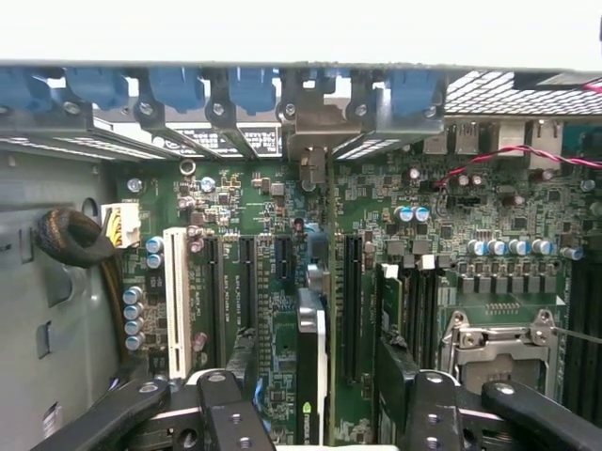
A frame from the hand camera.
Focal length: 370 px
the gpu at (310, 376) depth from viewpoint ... 15 cm.
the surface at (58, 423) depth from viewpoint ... 17 cm.
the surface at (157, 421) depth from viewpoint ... 8 cm.
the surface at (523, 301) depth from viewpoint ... 23 cm.
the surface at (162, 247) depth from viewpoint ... 21 cm.
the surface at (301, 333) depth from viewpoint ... 15 cm.
